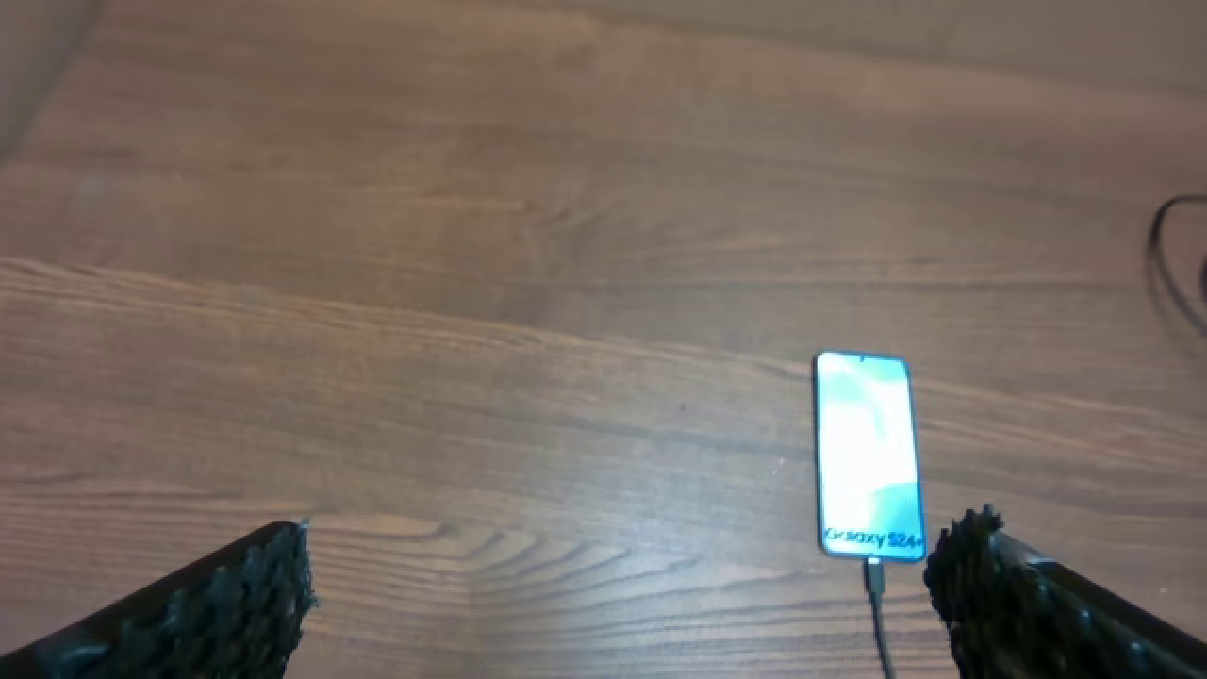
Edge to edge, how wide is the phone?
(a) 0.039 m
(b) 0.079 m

b

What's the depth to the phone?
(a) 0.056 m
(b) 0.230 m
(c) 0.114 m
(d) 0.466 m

d

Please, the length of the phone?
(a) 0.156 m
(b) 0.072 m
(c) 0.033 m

a

